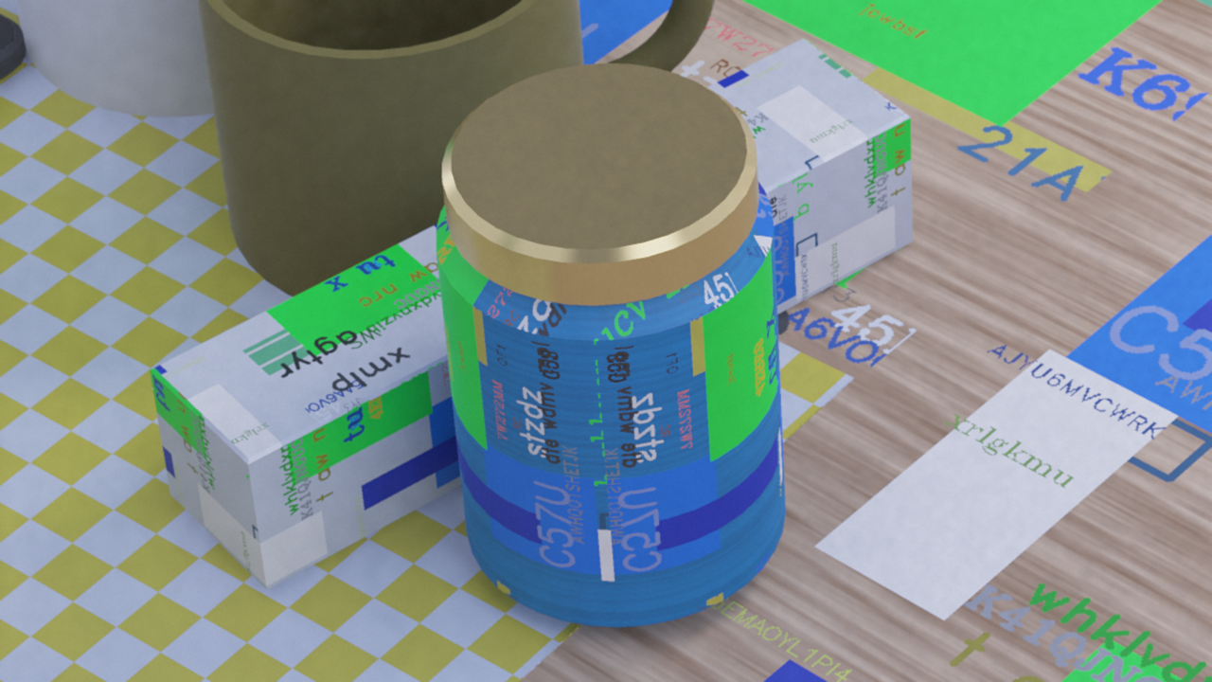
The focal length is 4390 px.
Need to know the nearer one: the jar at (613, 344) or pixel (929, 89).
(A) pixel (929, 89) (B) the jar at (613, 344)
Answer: (B)
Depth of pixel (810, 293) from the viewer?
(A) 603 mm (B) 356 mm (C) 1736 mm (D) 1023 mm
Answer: (D)
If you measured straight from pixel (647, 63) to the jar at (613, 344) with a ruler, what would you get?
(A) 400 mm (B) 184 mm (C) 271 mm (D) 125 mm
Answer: (B)
